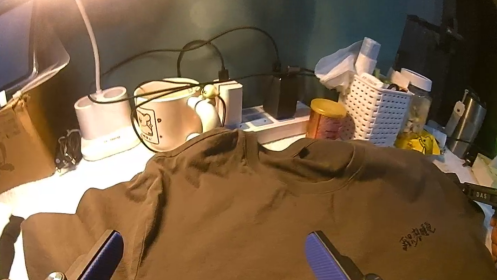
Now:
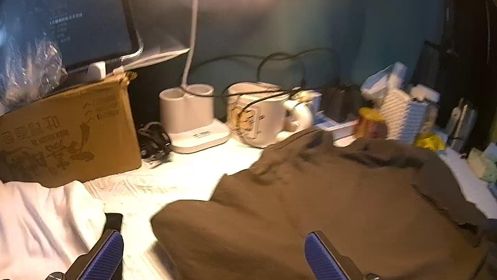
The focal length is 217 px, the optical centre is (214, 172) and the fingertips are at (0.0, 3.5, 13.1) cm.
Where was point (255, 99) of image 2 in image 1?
[141, 101]
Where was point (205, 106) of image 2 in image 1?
[115, 111]
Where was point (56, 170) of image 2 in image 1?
out of view
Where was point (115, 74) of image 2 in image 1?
[14, 99]
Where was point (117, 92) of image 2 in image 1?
[14, 115]
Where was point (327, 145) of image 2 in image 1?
[243, 150]
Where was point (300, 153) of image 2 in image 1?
[194, 162]
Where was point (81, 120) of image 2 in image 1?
out of view
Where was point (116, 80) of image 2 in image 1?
[11, 105]
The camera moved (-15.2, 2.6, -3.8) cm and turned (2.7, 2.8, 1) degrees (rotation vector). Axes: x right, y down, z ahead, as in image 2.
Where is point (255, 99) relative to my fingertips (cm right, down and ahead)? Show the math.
Same point in image 1: (141, 101)
Lens distortion: small
With the camera's turn undone = (141, 101) rotated by (-2.7, -2.8, -1) degrees = (129, 112)
Disparity in x = 129 - 255 = -126 px
Pixels from centre = 129 - 214 = -85 px
Depth = (focal length * move right - pixels from centre * move ahead) / disparity = (217 * (-15.2) - (-85) * (-3.8)) / (-126) = (-3298.4 - 323) / (-126) = -3621.4 / (-126) = 28.7 cm
Right of the camera: about 5.7 cm
Down from the camera: about -10.2 cm
From the fingertips = (right, down, depth) - fingertips = (5.7, -10.2, 28.7) - (0.0, 3.5, 13.1) = (5.7, -13.7, 15.6) cm
Would closing now pinch that exact spot? no
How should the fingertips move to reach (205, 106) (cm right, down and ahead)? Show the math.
Same point in image 1: (115, 111)
Lens distortion: too large to triangulate
Depth by eye: about 33.0 cm
Right of the camera: about -1.3 cm
Down from the camera: about -10.2 cm
From the fingertips = (right, down, depth) - fingertips = (-1.3, -10.2, 33.0) - (0.0, 3.5, 13.1) = (-1.3, -13.7, 19.9) cm
Would closing now pinch that exact spot? no
